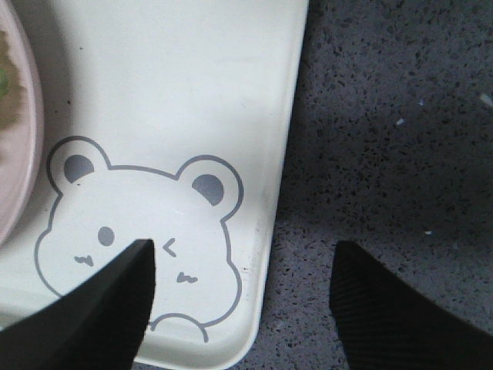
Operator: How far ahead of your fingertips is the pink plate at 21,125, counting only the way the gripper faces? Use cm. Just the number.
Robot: 9.7
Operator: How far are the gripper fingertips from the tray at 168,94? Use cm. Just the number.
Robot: 10.4
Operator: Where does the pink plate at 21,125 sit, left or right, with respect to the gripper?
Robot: left
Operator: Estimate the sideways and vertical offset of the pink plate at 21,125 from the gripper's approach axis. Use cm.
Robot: left by 11.6; up by 2.3
